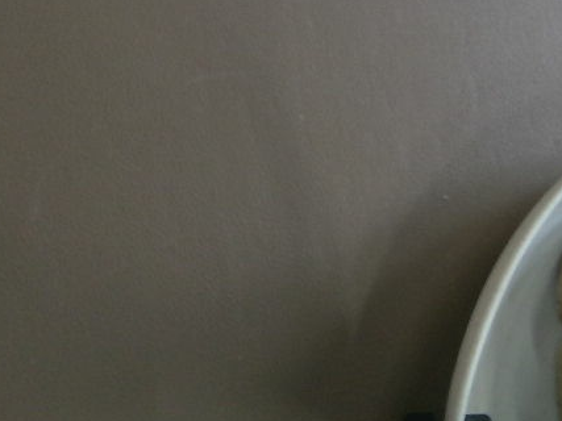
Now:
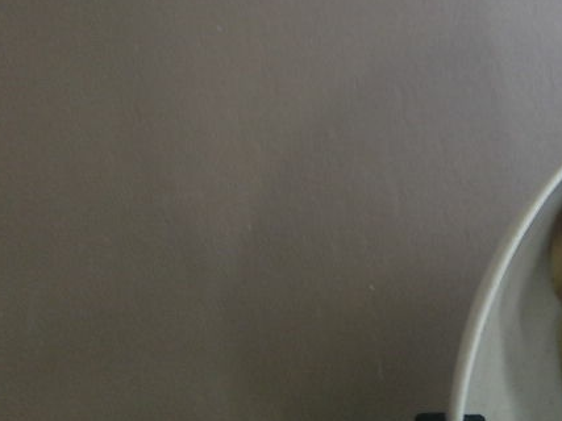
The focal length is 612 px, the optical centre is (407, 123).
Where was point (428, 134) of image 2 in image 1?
[514, 74]
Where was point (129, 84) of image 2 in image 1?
[194, 5]
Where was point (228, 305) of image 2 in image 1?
[301, 254]
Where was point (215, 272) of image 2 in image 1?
[287, 217]
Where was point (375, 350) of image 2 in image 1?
[459, 309]
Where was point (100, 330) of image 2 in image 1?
[164, 276]
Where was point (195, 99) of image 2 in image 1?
[265, 24]
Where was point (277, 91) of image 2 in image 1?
[352, 19]
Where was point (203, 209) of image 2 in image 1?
[274, 147]
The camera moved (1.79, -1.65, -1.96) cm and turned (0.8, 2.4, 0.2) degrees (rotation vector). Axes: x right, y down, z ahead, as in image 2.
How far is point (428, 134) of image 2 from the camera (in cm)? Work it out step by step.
Same point in image 1: (514, 74)
Lens distortion: small
With the camera's turn undone = (514, 74) rotated by (-0.8, -2.4, -0.2) degrees = (488, 83)
Shift in x = 488 − 428 = 60 px
Pixels from centre = 488 − 407 = 81 px
Depth = (focal length × move right − pixels from centre × move ahead) ÷ shift = (612 × 1.79 − 81 × (-1.96)) ÷ 60 = (1095.48 − (-158.76)) ÷ 60 = 1254.24 ÷ 60 = 20.9 cm
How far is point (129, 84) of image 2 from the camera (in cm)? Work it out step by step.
Same point in image 1: (194, 5)
Lens distortion: small
With the camera's turn undone = (194, 5) rotated by (-0.8, -2.4, -0.2) degrees = (165, 13)
Shift in y = 13 − 84 = -71 px
Pixels from centre = 13 − 123 = -110 px
Depth = (focal length × move down − pixels from centre × move ahead) ÷ shift = (612 × (-1.65) − (-110) × (-1.96)) ÷ (-71) = (-1009.8 − 215.6) ÷ (-71) = -1225.4 ÷ (-71) = 17.3 cm
